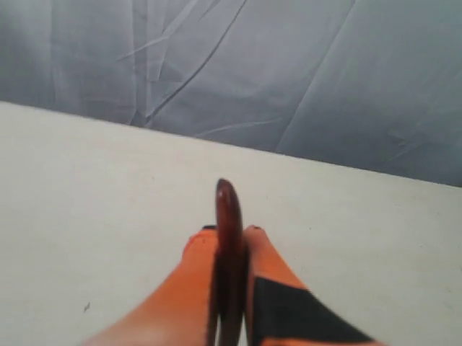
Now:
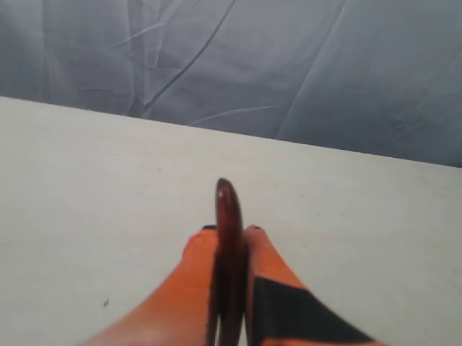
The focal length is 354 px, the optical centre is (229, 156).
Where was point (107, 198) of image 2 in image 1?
[102, 204]
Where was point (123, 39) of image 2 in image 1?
[126, 52]
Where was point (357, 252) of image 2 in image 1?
[353, 266]
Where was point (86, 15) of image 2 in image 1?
[92, 29]
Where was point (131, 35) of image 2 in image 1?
[135, 49]
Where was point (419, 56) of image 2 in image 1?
[417, 75]
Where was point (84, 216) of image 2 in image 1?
[79, 220]
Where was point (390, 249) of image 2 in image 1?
[387, 264]
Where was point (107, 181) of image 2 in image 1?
[104, 187]
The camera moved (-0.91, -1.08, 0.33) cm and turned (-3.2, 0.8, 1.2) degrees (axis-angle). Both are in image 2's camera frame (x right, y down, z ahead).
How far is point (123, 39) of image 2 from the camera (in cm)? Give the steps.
Match in image 1: (126, 52)
Lens distortion: small
With the camera's turn undone = (126, 52) rotated by (3.2, -0.8, -1.2) degrees = (116, 32)
Parallax in x = 116 - 123 = -7 px, too small to triangulate
Depth ~ 50.5 cm
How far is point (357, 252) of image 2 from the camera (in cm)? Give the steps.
Match in image 1: (353, 266)
Lens distortion: small
With the camera's turn undone = (353, 266) rotated by (3.2, -0.8, -1.2) degrees = (348, 242)
Parallax in y = 242 - 252 = -10 px
Pixels from centre = 242 - 156 = 86 px
Depth = (focal length * move down - pixels from centre * move ahead) / parallax = (354 * (-1.08) - 86 * 0.33) / (-10) = (-382.32 - 28.38) / (-10) = -410.7 / (-10) = 41.1 cm
